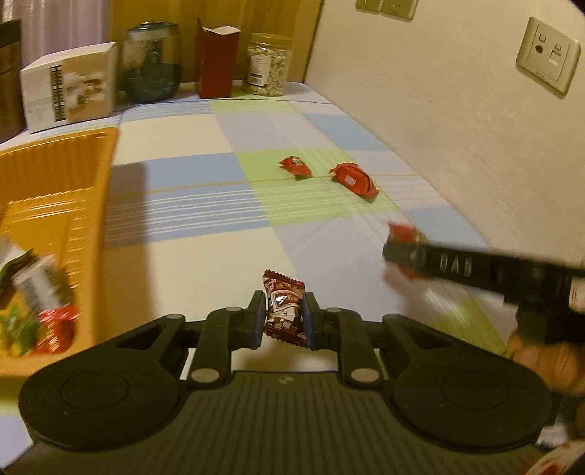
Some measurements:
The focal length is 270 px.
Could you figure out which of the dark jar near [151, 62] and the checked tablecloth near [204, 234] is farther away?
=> the dark jar
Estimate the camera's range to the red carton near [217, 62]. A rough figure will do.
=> 0.45 metres
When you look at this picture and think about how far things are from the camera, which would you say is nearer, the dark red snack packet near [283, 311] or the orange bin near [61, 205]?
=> the dark red snack packet
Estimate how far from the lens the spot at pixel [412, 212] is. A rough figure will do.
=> 0.34 metres
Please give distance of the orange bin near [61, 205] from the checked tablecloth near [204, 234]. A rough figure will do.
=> 0.19 metres
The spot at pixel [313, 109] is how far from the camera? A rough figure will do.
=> 0.54 metres
